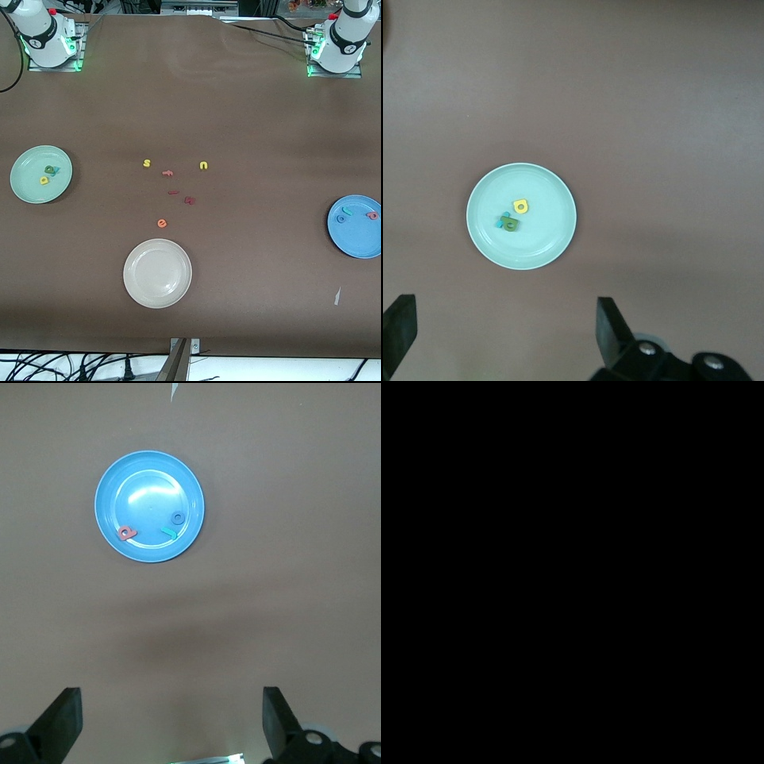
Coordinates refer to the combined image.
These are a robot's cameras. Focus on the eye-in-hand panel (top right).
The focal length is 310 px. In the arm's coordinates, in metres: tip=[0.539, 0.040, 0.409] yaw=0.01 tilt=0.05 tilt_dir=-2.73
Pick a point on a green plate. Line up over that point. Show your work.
Green plate: pixel (543, 233)
Going straight down, the gripper lands at: (532, 193)
Gap right in the image ≈ 0.020 m
Gap up in the image ≈ -0.077 m
Image right, in the arm's axes = (cos(yaw), sin(yaw)) = (cos(0.01), sin(0.01)) = (1.000, 0.010)
Image up, in the arm's axes = (-sin(yaw), cos(yaw)) = (-0.010, 1.000)
Move = gap right × image right + gap up × image up = 0.020 × (1.000, 0.010) + (-0.077) × (-0.010, 1.000) = (0.021, -0.077) m
Goal = tip + move = (0.539, 0.040) + (0.021, -0.077) = (0.560, -0.037) m
Distance to move = √(0.021² + (-0.077)²) = 0.080 m
Lined up before moving (within 0.02 m)? 0.080 ≥ 0.02, so no
